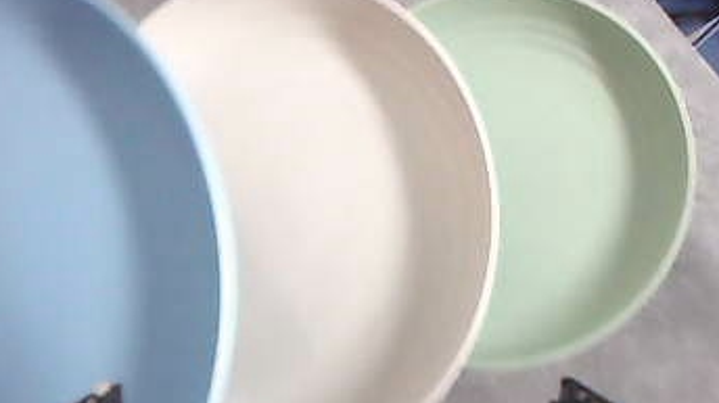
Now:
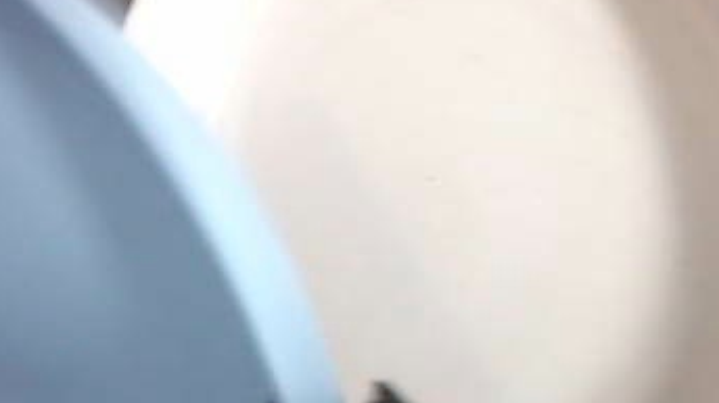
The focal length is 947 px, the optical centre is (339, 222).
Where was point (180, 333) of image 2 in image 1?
[127, 195]
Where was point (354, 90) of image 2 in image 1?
[228, 147]
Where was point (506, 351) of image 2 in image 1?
[317, 305]
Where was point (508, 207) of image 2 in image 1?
[320, 212]
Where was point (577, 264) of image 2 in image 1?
[359, 243]
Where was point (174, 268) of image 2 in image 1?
[127, 160]
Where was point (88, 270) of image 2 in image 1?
[76, 169]
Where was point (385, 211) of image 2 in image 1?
[244, 222]
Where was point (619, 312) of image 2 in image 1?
[382, 269]
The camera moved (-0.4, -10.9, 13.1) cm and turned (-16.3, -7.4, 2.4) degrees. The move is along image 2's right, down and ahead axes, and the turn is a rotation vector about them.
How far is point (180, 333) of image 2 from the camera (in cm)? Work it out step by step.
Match in image 1: (127, 195)
Lens distortion: small
Without the rotation = (127, 195) rotated by (16.3, 7.4, -2.4) degrees = (239, -74)
Shift in y = -74 − 333 = -407 px
Pixels from centre = -74 − 222 = -296 px
Depth = (focal length × move down − pixels from centre × move ahead) ÷ shift = (947 × (-10.9) − (-296) × 13.1) ÷ (-407) = (-10322.3 − (-3877.6)) ÷ (-407) = -6444.7 ÷ (-407) = 15.8 cm
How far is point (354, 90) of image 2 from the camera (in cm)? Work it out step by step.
Match in image 1: (228, 147)
Lens distortion: small
Without the rotation = (228, 147) rotated by (16.3, 7.4, -2.4) degrees = (339, -134)
Shift in y = -134 − 90 = -224 px
Pixels from centre = -134 − 222 = -356 px
Depth = (focal length × move down − pixels from centre × move ahead) ÷ shift = (947 × (-10.9) − (-356) × 13.1) ÷ (-224) = (-10322.3 − (-4663.6)) ÷ (-224) = -5658.7 ÷ (-224) = 25.3 cm
